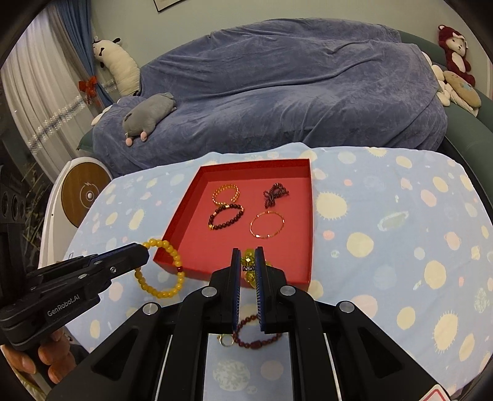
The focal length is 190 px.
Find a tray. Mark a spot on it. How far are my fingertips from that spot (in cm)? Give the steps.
Where the fingertips would meet: pixel (249, 260), depth ~ 12.9 cm
Tray: pixel (182, 244), depth ~ 34.8 cm
Forward = object depth - fingertip depth = 34.8 - 12.9 = 21.9 cm
Right of the fingertips ~ -12.7 cm
Down from the fingertips ~ 3.4 cm
Total distance = sqrt(forward**2 + right**2 + down**2) = sqrt(21.9**2 + (-12.7)**2 + 3.4**2) = 25.5 cm
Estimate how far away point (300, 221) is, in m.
0.320
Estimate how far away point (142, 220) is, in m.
0.427
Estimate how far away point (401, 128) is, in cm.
64.5
